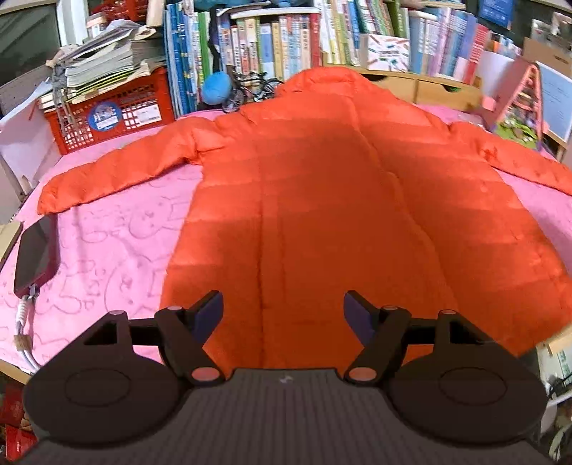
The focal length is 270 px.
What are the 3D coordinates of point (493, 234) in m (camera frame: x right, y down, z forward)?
(0.230, 0.003, 0.230)

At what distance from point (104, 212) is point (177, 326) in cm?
32.1

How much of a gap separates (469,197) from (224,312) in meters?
0.304

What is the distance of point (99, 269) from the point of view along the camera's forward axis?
24.2 cm

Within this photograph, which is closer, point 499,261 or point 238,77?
point 499,261

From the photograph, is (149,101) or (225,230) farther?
(149,101)

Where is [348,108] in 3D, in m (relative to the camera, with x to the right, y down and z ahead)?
(0.110, -0.214, 0.422)

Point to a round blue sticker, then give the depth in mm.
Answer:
[103, 115], 502 mm

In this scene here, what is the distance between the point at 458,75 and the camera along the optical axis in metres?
0.562

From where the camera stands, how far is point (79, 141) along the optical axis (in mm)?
523

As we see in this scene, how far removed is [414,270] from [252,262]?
0.138 meters

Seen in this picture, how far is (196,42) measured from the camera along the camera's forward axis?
0.458m

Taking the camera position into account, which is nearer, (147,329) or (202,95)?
(147,329)

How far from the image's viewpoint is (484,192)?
0.284 metres

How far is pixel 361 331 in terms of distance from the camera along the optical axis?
0.358 feet

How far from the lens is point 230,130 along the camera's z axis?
1.280 feet

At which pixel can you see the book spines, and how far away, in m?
(268, 47), 0.526 m

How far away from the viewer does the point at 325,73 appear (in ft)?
1.716

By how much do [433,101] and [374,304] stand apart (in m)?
0.653

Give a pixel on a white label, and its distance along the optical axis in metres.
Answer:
[143, 115], 0.527 metres
